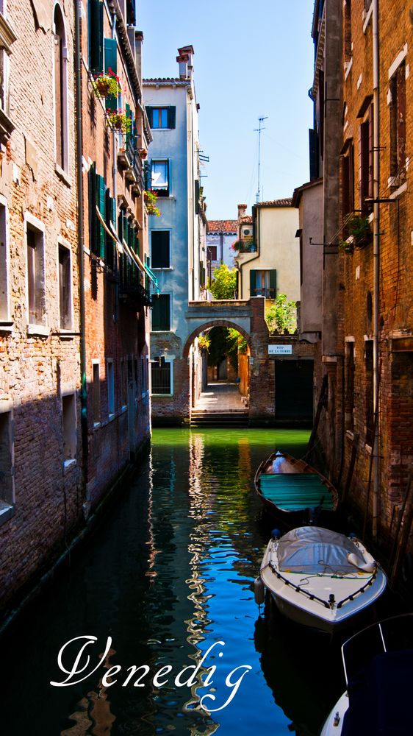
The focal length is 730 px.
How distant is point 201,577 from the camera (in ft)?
31.7

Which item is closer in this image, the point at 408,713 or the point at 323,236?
the point at 408,713

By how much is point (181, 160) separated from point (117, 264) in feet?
48.7

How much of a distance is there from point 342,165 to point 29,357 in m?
7.62

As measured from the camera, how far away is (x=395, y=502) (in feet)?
28.5

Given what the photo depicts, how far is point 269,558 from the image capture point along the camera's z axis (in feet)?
27.2

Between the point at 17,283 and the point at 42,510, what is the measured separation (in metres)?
2.69

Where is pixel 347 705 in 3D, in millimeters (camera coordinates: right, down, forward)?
(941, 2252, 4871)

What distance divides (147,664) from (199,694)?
0.74m

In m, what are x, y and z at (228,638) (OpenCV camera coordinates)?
(0.23, 2.78, 7.50)

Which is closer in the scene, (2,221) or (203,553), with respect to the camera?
(2,221)

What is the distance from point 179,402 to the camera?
28.6m

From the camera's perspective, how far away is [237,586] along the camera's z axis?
30.3ft

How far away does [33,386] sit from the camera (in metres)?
8.05

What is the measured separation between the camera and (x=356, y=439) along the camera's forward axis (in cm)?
1164

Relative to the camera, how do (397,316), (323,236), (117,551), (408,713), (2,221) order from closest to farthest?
1. (408,713)
2. (2,221)
3. (397,316)
4. (117,551)
5. (323,236)

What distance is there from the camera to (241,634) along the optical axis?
301 inches

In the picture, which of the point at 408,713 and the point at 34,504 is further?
the point at 34,504

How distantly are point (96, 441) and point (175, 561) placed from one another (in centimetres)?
296

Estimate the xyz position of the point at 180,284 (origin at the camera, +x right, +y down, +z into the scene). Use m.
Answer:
(-1.04, -3.32, 29.02)

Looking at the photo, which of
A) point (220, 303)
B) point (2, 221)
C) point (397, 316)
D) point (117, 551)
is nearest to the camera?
point (2, 221)

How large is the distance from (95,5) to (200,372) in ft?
89.4

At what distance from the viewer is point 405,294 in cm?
819
